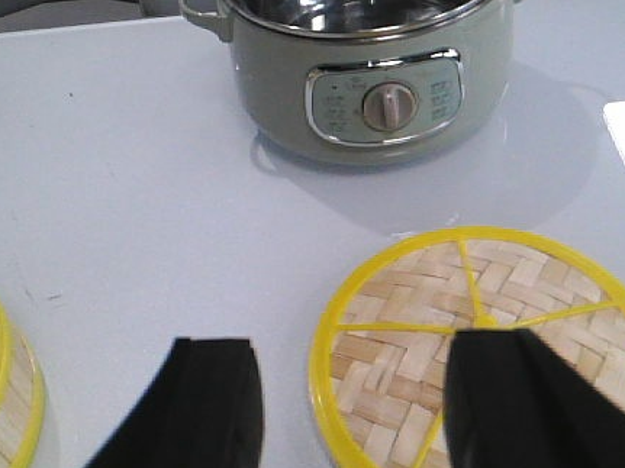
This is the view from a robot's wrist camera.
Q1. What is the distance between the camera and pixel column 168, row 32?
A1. The camera is 31.1 in from pixel column 168, row 32.

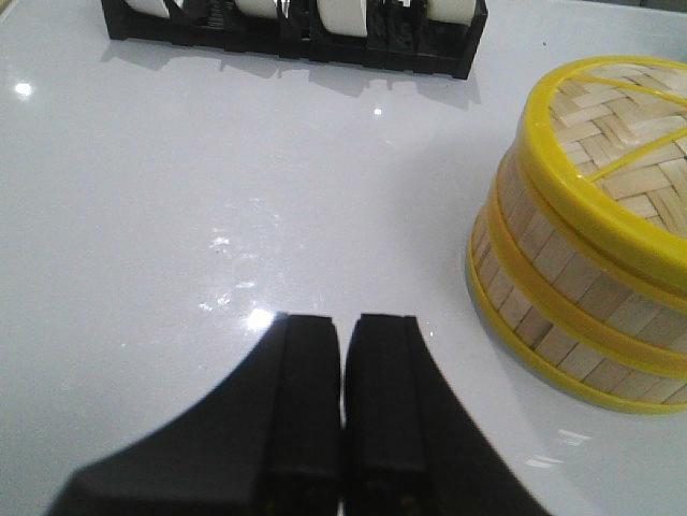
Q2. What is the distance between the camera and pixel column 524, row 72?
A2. The camera is 25.0 in from pixel column 524, row 72.

